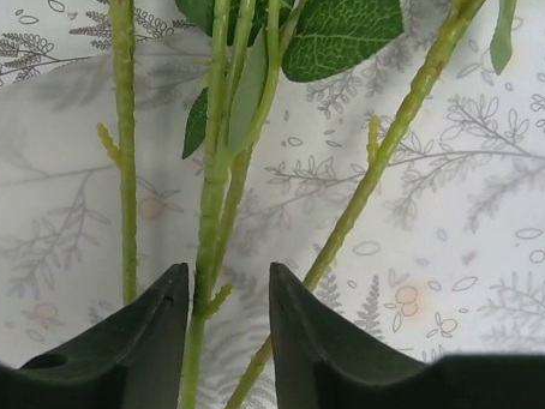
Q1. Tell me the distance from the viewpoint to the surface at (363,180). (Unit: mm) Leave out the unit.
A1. 169

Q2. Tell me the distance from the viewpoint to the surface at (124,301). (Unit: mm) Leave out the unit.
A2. 170

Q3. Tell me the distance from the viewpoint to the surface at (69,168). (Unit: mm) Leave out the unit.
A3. 159

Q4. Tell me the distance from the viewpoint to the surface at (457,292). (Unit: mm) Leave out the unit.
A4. 196

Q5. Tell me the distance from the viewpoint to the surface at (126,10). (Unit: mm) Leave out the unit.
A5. 134

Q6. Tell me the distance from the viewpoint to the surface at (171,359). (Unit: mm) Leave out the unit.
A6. 100

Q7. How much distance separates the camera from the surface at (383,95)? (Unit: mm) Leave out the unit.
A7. 173

